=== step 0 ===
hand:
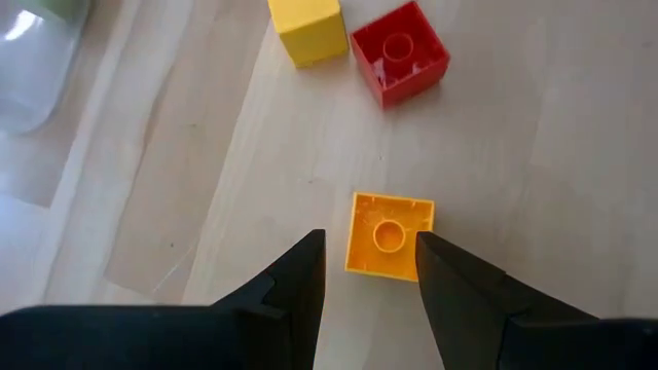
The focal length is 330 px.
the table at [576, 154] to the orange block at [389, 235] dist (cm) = 9
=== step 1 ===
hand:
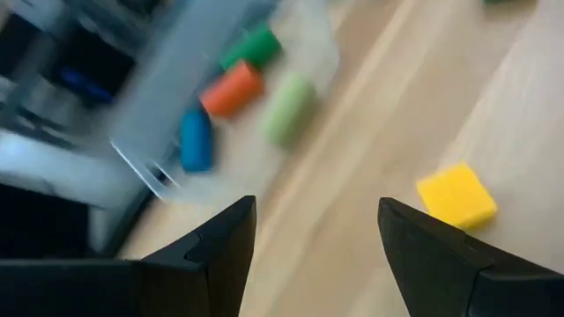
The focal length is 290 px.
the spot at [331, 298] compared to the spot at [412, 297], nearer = spot at [412, 297]
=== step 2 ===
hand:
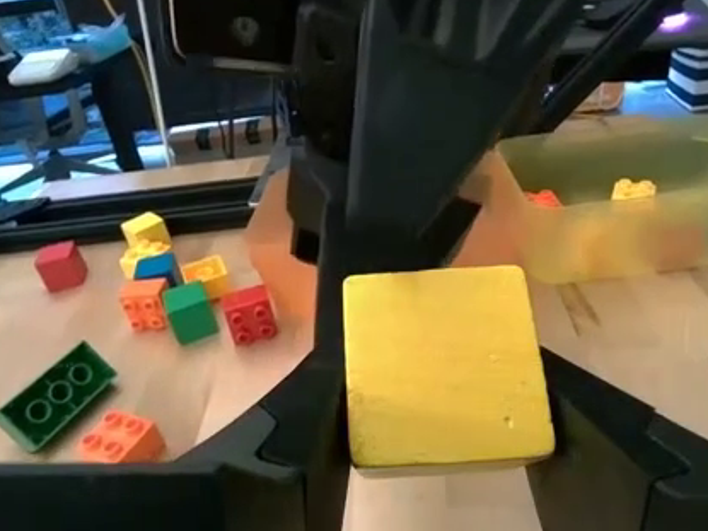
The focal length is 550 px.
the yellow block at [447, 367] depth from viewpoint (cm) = 8
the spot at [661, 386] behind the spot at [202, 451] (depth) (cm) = 24
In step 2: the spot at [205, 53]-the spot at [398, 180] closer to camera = spot at [398, 180]
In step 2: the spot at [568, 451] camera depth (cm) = 8
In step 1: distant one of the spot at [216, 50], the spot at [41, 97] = spot at [41, 97]
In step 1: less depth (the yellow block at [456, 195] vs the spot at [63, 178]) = yellow block at [456, 195]
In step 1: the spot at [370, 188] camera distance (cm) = 21
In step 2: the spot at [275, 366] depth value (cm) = 36
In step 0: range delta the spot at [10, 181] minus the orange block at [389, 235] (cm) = 6
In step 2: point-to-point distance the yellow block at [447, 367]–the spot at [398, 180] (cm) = 3
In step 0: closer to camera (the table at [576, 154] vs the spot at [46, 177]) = table at [576, 154]
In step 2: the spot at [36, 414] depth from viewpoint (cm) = 33
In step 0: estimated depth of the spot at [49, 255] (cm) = 18
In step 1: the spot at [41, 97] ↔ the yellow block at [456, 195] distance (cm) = 298
